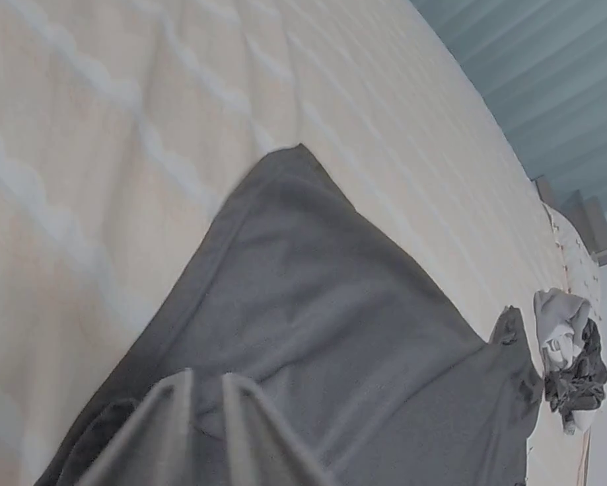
(1) Distance of the surface at <259, 40> from the lens? A rough figure will do. Spell it out.
Solution: twenty-eight centimetres
(2) Which has the lower depth value, the surface at <96, 271> or the surface at <230, 261>?
Solution: the surface at <96, 271>
(3) How far back from the lens is the surface at <245, 196>? A rough figure will do. Spell it out.
Solution: twenty centimetres
(4) Determine whether the surface at <254, 344> or the surface at <509, 336> is closer to the camera.
Solution: the surface at <254, 344>
(5) In this picture, how far from the camera is the surface at <455, 237>? A rough figure will do. Spell it out.
Solution: forty-five centimetres
(6) Distance from the surface at <96, 271> to the surface at <455, 237>? A rough figure will do. Spell it out.
Solution: forty-three centimetres
